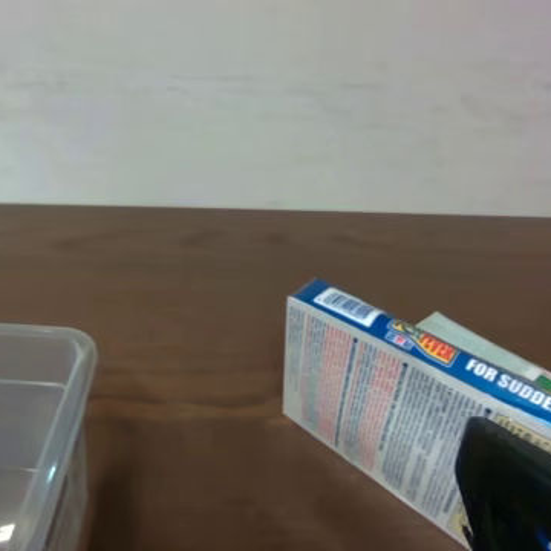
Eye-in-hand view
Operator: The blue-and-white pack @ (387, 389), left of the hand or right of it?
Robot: Confirmed: right.
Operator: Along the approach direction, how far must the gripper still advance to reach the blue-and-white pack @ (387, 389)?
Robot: 13.0 centimeters ahead.
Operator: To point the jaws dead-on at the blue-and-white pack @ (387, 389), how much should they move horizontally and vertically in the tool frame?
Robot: Go 8.7 centimeters to the right and 8.5 centimeters down.
